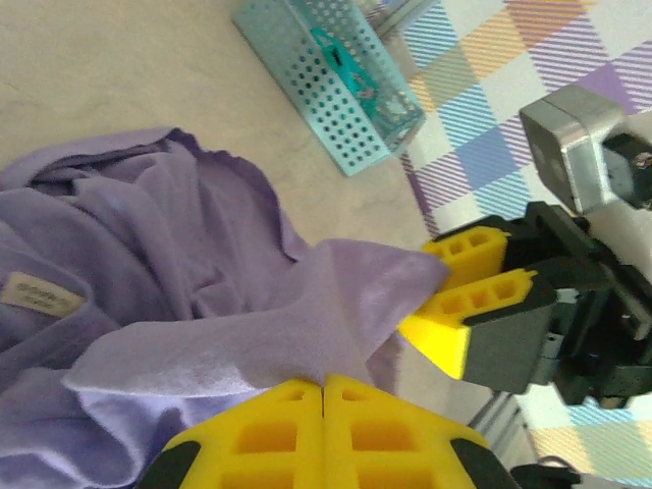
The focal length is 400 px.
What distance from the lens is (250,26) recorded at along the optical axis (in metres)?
0.519

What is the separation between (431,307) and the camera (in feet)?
0.596

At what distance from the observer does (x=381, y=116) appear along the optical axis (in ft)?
2.309

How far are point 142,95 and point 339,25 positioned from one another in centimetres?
40.3

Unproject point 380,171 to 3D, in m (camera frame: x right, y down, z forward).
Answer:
(0.101, -0.124, 0.670)

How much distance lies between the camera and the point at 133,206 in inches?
10.34

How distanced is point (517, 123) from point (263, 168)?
0.471m

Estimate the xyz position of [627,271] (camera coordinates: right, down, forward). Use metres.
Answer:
(0.129, 0.011, 0.166)

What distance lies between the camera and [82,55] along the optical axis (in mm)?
350

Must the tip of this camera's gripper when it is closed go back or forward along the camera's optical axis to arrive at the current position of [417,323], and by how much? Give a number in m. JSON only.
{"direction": "forward", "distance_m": 0.090}

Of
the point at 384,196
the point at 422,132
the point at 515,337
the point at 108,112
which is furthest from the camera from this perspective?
the point at 422,132

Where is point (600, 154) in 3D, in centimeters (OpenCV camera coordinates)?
(10.4, -3.4, 14.7)

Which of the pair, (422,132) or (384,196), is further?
(422,132)

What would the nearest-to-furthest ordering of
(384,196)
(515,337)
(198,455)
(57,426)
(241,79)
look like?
(198,455) → (515,337) → (57,426) → (241,79) → (384,196)

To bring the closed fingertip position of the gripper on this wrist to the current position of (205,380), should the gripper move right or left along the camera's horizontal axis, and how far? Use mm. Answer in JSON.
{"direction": "left", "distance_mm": 33}

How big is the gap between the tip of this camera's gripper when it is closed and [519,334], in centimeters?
11.1

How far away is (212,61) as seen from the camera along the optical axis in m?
0.471

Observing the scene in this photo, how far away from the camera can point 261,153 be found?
1.553ft

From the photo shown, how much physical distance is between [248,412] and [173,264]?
218 mm

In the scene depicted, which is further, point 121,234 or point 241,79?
point 241,79

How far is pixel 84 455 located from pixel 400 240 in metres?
0.516

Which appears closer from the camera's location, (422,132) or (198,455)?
(198,455)

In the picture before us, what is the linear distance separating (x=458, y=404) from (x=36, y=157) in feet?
1.908

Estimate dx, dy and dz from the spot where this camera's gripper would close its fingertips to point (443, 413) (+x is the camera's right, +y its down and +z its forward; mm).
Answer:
(168, 194, 452)

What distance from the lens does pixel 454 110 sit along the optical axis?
2.438 feet

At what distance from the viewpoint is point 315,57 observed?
49.9 centimetres

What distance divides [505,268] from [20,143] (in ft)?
1.106
